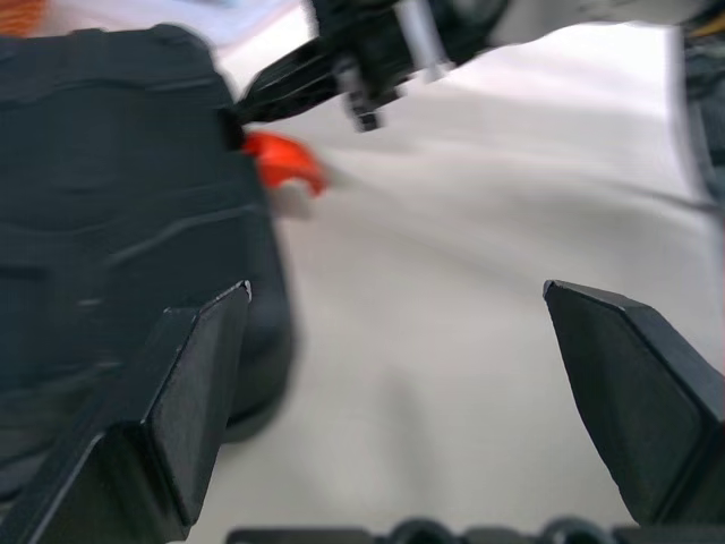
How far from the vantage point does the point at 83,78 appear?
0.22 metres

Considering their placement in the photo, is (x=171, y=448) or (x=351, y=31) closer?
(x=171, y=448)

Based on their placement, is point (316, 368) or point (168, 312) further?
point (316, 368)

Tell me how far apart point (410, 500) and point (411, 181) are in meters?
0.18

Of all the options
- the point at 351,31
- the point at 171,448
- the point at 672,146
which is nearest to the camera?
the point at 171,448

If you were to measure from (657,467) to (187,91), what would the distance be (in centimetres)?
24.1

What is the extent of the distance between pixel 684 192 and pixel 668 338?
286 millimetres

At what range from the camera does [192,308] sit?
0.08 meters

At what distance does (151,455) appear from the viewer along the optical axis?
2.40 inches

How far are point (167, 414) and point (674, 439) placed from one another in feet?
0.24

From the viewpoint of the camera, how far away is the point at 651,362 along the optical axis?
6.8 cm

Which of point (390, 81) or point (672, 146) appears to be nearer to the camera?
point (390, 81)

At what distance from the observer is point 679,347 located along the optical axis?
0.07 meters

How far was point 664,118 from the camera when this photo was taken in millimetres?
356

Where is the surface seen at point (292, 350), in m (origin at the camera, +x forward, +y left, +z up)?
(0.171, 0.026, -0.030)

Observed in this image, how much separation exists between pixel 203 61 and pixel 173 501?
0.24 meters

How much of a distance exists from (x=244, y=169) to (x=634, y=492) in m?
0.18

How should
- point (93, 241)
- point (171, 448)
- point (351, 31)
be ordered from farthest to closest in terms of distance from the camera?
1. point (351, 31)
2. point (93, 241)
3. point (171, 448)

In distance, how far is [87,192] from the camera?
177 mm

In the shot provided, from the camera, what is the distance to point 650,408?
0.07 metres

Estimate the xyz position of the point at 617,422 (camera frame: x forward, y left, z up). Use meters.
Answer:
(0.076, -0.045, -0.026)

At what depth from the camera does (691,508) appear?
0.201 ft

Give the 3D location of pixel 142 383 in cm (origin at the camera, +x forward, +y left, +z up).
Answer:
(6.5, 3.2, -1.6)
